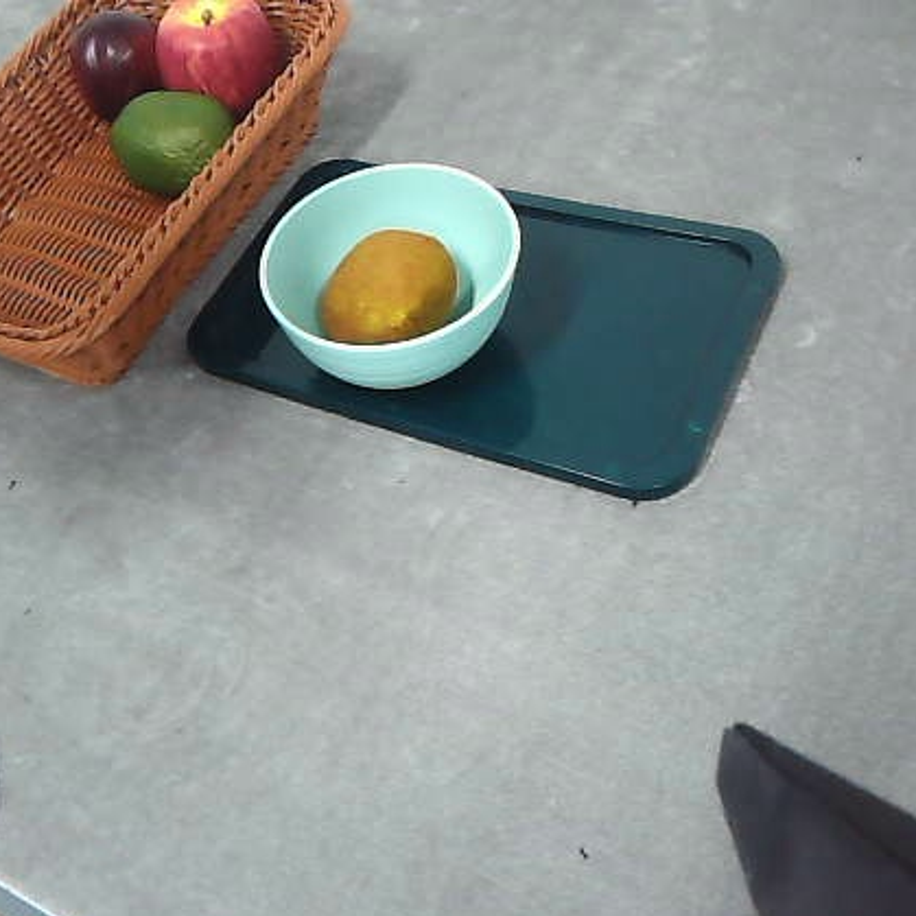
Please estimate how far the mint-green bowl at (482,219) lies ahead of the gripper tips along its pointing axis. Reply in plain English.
Estimated 38.1 centimeters.
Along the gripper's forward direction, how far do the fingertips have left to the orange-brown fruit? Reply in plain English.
Approximately 35.9 centimeters.
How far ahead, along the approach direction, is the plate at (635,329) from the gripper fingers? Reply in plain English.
The plate: 37.0 centimeters.
